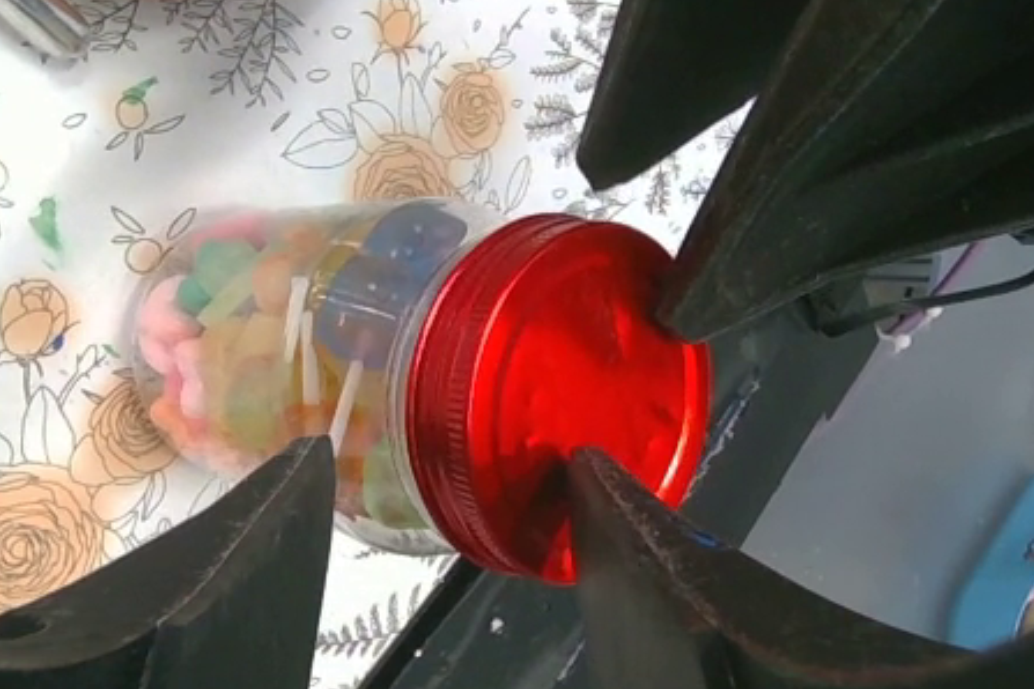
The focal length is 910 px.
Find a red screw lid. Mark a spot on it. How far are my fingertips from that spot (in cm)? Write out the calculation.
Where the fingertips would meet: at (447, 462), depth ≈ 14.9 cm
Red screw lid: at (544, 357), depth ≈ 14.6 cm
Forward = object depth - fingertip depth = 14.6 - 14.9 = -0.3 cm
Right of the fingertips ≈ 1.6 cm
Down from the fingertips ≈ -1.7 cm
Total distance = sqrt(forward^2 + right^2 + down^2) = sqrt((-0.3)^2 + 1.6^2 + (-1.7)^2) = 2.4 cm
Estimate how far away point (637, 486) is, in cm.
12.0
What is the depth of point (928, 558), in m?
0.56
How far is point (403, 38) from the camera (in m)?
0.28
